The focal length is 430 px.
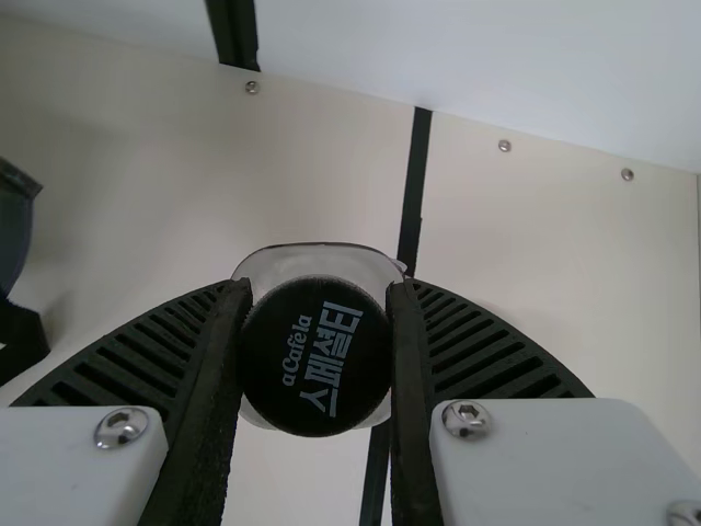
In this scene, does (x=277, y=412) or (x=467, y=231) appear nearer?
(x=277, y=412)

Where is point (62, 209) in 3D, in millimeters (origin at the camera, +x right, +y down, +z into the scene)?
(-244, -44, 361)

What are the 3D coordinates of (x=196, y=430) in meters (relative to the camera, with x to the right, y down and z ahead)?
(-0.025, 0.027, 0.069)

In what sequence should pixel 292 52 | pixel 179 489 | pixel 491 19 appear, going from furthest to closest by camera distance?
pixel 292 52 > pixel 491 19 > pixel 179 489

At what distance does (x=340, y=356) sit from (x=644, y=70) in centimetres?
37.9

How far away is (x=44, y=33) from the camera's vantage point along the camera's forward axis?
1.280 feet

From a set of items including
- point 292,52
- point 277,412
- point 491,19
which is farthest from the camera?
point 292,52

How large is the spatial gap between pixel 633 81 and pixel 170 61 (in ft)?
1.34

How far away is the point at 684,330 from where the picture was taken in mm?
428

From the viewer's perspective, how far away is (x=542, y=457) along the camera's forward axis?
2.27 inches

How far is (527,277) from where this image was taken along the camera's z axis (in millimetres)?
412

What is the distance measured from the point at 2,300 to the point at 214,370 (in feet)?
0.87

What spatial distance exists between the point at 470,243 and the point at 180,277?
264 millimetres

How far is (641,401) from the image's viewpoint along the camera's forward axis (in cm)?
40.4

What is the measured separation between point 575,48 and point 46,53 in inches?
17.86

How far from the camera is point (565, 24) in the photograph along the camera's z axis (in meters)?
0.31

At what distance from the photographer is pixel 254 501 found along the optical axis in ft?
1.10

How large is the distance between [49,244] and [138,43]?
0.20 meters

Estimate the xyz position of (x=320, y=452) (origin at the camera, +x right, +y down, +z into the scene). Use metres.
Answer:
(-0.025, 0.156, 0.352)

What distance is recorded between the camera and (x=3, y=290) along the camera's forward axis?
0.871 ft

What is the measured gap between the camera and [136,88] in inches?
15.45

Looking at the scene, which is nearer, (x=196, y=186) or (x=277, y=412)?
(x=277, y=412)

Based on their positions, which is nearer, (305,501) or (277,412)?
(277,412)
